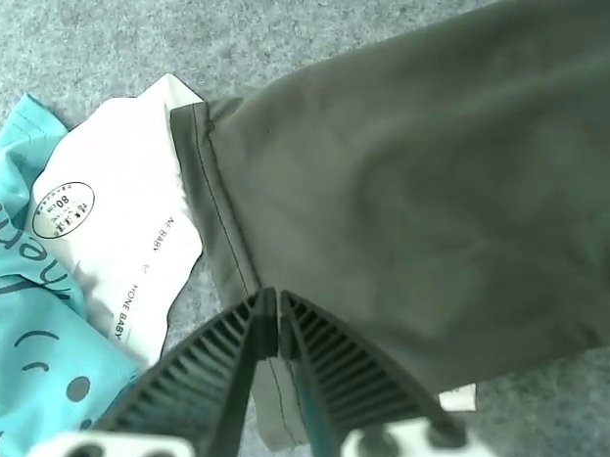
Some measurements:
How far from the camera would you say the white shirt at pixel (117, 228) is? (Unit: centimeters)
21.8 centimeters.

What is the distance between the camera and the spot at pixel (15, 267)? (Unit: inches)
7.5 inches.

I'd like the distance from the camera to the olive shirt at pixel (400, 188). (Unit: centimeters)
20.7 centimeters.

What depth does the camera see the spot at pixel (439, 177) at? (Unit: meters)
0.205 meters.

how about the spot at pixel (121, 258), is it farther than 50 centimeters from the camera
Nope.

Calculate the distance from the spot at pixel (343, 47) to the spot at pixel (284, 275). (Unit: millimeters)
115 millimeters.

